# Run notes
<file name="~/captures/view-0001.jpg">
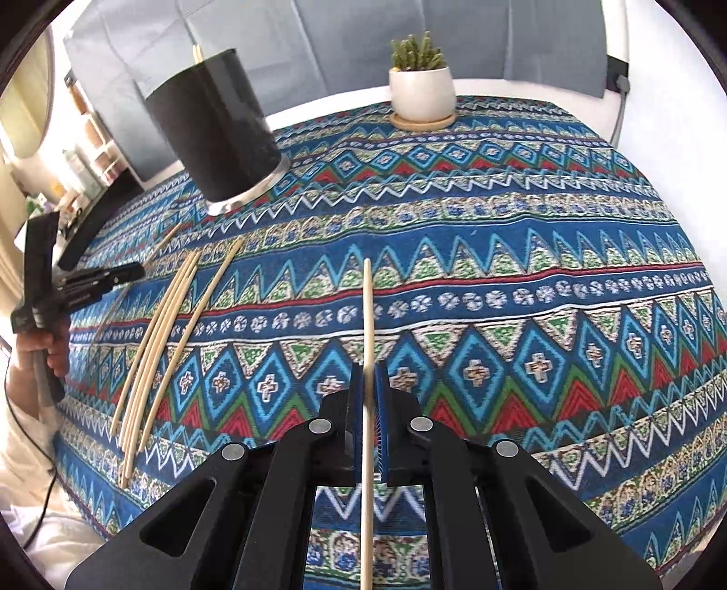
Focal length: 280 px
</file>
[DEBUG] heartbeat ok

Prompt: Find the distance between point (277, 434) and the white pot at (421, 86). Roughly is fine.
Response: 34 cm

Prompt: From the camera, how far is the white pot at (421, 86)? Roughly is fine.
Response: 23 cm

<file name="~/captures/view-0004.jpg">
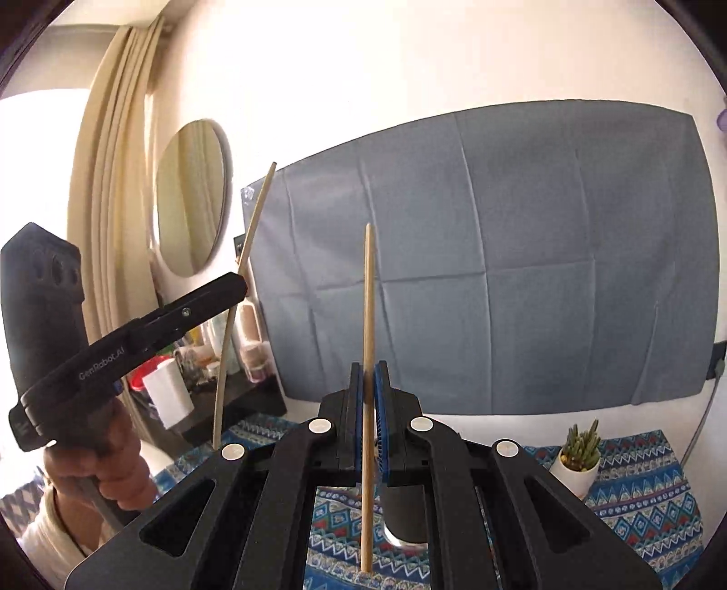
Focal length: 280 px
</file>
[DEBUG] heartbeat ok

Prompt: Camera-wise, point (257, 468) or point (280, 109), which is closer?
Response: Point (257, 468)

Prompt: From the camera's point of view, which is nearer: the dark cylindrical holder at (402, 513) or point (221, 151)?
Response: The dark cylindrical holder at (402, 513)

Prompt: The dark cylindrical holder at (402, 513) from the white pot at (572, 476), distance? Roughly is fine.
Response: 24 cm

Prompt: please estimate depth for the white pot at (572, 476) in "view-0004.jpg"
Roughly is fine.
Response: 24 cm

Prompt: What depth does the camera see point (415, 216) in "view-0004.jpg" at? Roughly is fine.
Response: 50 cm

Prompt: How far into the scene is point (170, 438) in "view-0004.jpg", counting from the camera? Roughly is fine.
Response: 57 cm

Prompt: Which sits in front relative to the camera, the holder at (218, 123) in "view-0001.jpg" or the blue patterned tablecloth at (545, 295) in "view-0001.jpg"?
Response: The blue patterned tablecloth

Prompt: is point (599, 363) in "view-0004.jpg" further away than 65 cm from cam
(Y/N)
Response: N

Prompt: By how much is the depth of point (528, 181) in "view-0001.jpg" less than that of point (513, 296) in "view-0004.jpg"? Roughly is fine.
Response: 25 cm

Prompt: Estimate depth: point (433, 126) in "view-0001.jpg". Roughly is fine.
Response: 27 cm

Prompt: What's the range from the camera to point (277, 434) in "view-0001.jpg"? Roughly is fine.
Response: 13 cm

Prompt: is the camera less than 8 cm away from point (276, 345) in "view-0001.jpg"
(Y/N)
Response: N

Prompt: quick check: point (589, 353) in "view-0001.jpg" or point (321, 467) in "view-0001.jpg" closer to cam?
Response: Point (321, 467) in "view-0001.jpg"

